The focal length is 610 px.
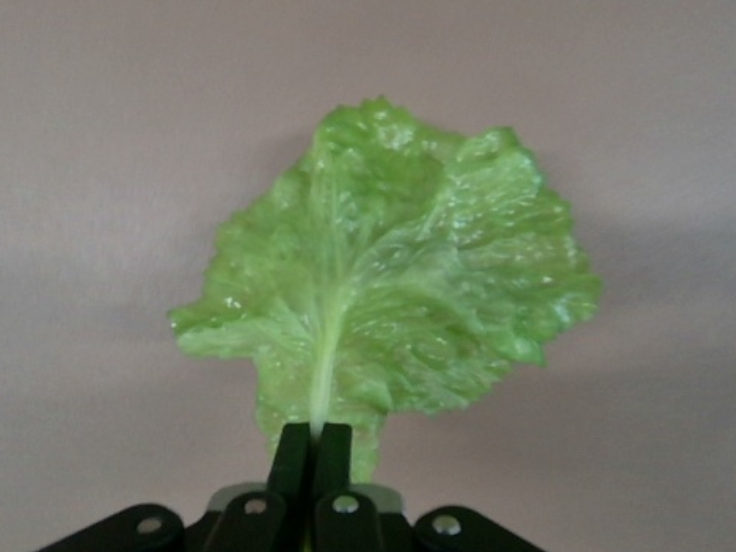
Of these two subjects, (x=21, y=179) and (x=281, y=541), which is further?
(x=21, y=179)

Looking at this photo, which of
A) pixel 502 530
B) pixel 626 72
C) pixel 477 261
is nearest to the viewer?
pixel 502 530

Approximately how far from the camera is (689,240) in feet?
0.847

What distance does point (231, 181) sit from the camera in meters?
0.258

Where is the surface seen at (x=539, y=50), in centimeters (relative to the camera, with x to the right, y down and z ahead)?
(7.2, -9.6, 25.5)

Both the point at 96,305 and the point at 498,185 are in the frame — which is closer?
the point at 498,185

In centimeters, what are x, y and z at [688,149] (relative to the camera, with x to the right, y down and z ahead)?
(13.5, -5.4, 25.7)

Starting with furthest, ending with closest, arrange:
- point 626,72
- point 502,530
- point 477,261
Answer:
point 626,72 > point 477,261 > point 502,530

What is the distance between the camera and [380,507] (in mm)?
130

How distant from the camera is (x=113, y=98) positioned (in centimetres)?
25.7

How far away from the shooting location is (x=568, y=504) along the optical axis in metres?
0.264

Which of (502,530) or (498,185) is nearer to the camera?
(502,530)

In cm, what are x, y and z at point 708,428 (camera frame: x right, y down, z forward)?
(14.4, 6.5, 26.2)

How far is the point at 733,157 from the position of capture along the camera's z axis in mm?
257

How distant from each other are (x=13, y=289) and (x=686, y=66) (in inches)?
12.00

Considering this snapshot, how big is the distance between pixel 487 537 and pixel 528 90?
0.647ft

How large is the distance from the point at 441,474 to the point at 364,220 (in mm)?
129

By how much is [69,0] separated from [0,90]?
50 millimetres

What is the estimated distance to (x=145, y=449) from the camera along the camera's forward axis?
26.4 cm

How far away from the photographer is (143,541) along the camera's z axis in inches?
4.26

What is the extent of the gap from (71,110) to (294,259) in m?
0.141

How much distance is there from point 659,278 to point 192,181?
0.667ft

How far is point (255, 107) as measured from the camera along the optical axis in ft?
0.844
